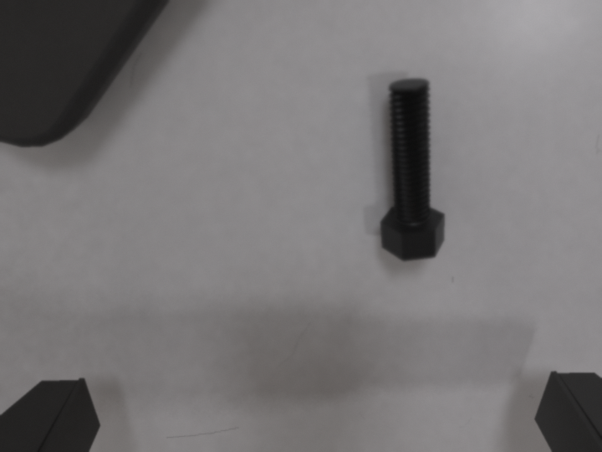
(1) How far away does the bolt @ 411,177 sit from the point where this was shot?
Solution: I'd say 70 millimeters.
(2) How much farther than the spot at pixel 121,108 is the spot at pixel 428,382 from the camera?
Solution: 31 millimeters, approximately.
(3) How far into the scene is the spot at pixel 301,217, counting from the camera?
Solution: Maybe 82 millimeters.
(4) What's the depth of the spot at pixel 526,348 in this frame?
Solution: I'd estimate 98 millimeters.
